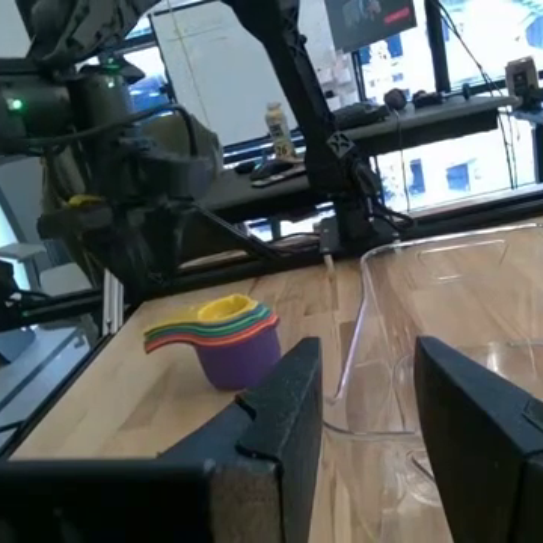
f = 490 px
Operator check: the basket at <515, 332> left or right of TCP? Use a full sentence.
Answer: With respect to the fingers, the basket at <515, 332> is located on the right.
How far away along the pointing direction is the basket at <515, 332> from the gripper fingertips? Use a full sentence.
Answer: Along the gripper's pointing direction, the basket at <515, 332> lies ahead of the fingertips by 31.4 cm.
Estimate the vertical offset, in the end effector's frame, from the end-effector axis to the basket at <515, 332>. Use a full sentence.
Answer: The gripper's vertical error to the basket at <515, 332>, expressed in its own frame, is 15.8 cm down.
